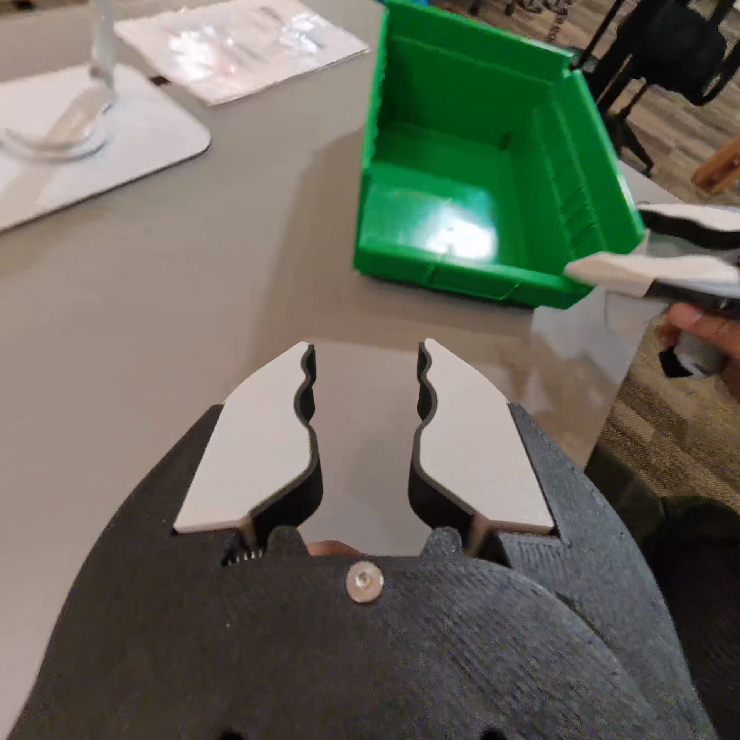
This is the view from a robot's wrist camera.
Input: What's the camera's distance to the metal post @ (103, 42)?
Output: 0.270 m
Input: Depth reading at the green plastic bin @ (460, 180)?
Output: 0.380 m
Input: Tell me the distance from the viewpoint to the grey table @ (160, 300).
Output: 0.246 m
